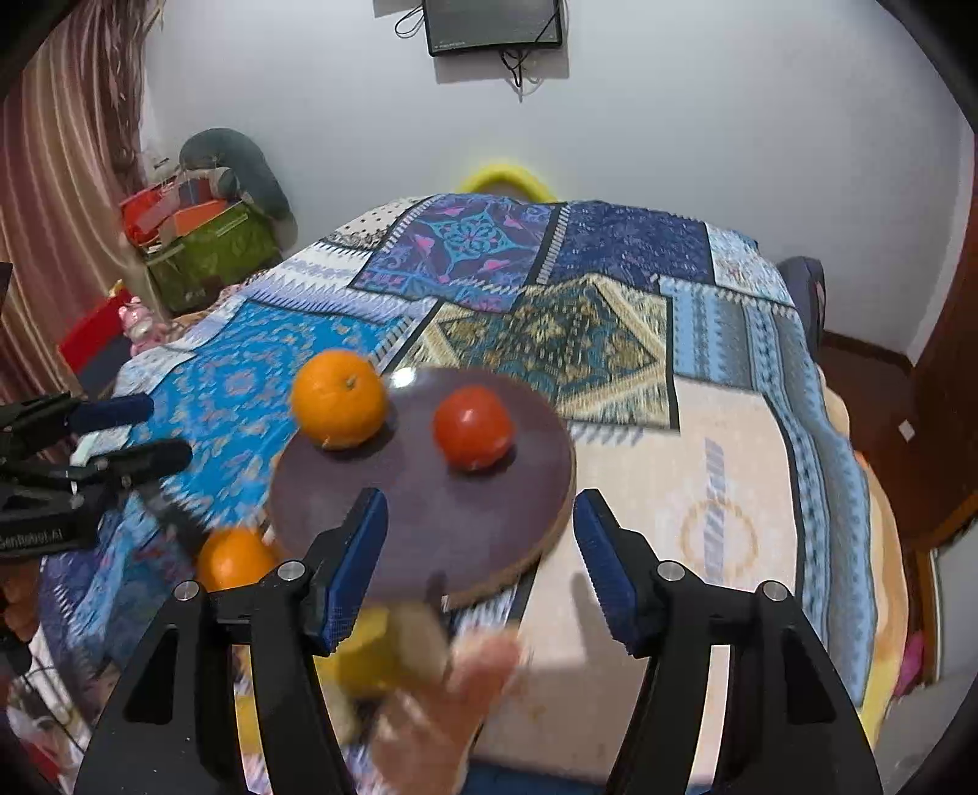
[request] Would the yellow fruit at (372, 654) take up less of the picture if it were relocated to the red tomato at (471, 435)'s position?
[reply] yes
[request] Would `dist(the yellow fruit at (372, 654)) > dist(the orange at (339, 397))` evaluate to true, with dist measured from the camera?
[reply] no
